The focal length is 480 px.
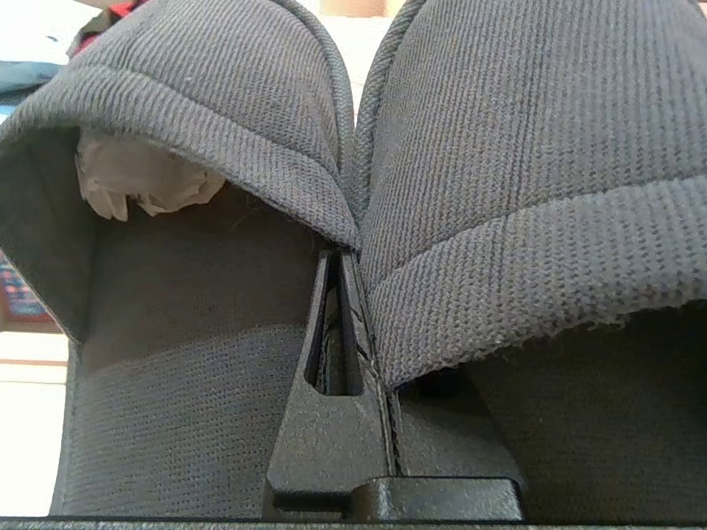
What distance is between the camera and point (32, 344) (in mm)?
915

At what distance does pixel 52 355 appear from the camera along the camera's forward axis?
899 millimetres

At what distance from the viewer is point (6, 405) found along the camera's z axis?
2.890ft

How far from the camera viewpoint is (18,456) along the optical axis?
2.633 feet

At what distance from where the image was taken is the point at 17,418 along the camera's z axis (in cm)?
86.0

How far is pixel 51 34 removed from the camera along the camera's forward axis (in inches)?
30.71

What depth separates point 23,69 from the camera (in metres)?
0.717

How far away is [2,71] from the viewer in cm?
71.4
